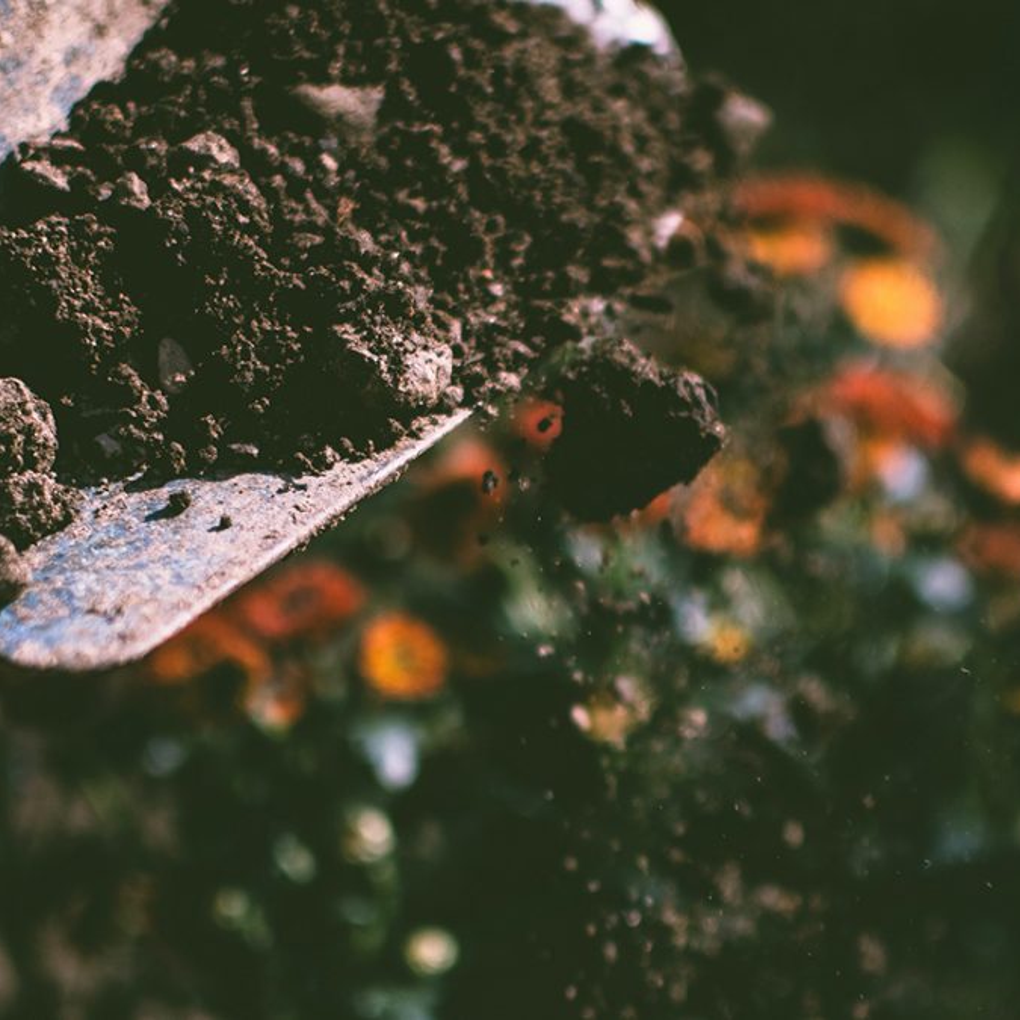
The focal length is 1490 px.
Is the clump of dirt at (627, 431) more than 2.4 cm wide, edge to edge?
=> yes
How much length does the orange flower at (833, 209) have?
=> 9.4 cm
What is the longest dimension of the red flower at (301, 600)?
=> 5.2 cm
